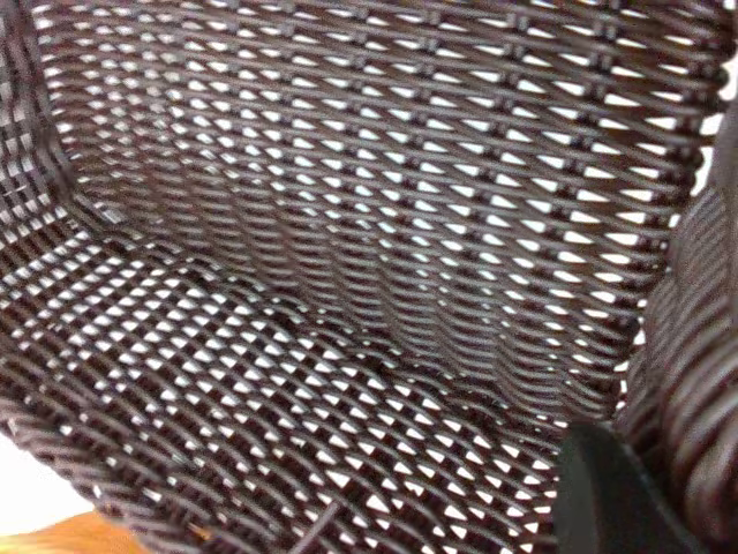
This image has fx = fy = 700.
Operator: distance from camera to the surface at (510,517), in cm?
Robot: Approx. 22.1 cm.
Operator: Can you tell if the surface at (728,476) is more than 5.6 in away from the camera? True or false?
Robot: False.
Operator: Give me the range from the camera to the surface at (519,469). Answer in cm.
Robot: Approx. 23.8 cm.
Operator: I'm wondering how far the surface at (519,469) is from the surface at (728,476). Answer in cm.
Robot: Approx. 14.5 cm.
